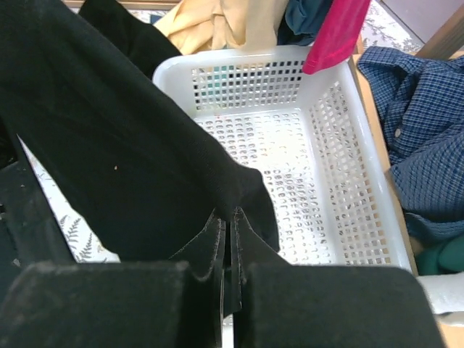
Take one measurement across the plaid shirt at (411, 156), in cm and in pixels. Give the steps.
Physical size ≈ 26.4 cm
Edges: (411, 55), (411, 233)
Apparent size = 233 - 55 = 178 px
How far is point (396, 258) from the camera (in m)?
0.308
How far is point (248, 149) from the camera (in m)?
0.451
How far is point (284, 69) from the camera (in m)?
0.409
